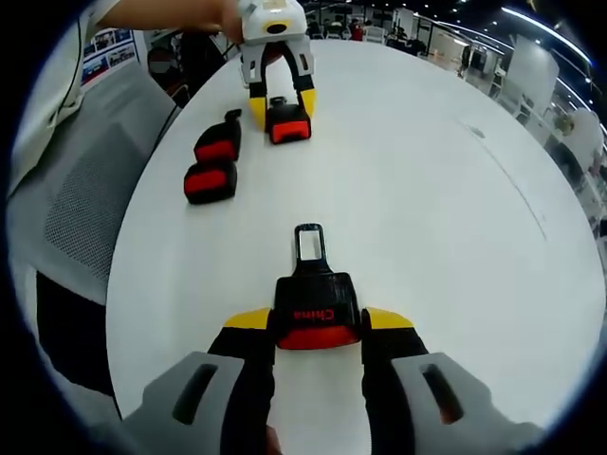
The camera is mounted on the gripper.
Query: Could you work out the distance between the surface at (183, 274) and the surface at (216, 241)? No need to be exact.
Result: ~4 centimeters
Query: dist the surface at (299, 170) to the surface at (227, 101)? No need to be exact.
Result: Straight line: 31 centimeters.
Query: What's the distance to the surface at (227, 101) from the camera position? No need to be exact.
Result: I'd say 35 centimeters.
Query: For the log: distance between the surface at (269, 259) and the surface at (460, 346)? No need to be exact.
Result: ~18 centimeters
